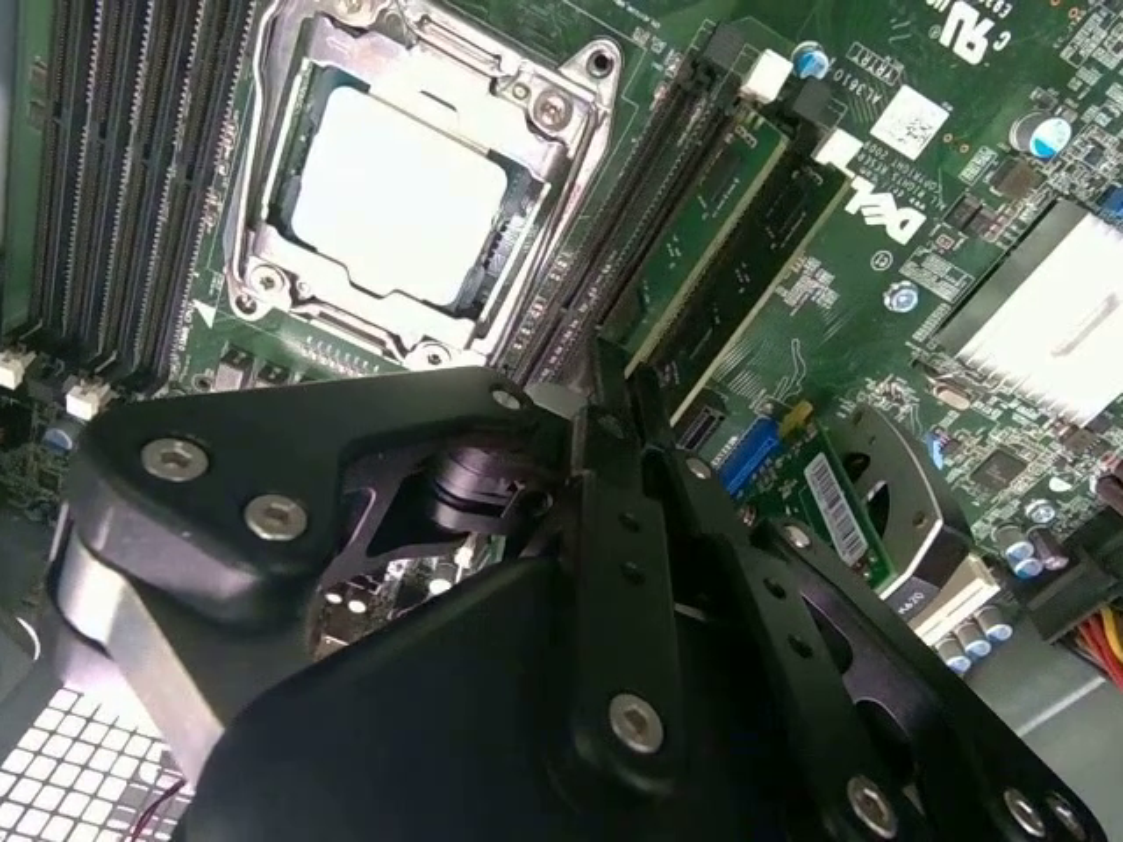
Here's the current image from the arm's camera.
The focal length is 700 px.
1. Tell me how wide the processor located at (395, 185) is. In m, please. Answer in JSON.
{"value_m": 0.044}
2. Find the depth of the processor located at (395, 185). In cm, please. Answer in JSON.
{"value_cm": 15.9}
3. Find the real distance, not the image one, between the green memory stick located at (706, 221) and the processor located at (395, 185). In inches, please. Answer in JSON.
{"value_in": 2.8}
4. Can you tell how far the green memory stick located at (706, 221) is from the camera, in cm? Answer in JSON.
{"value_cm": 15.3}
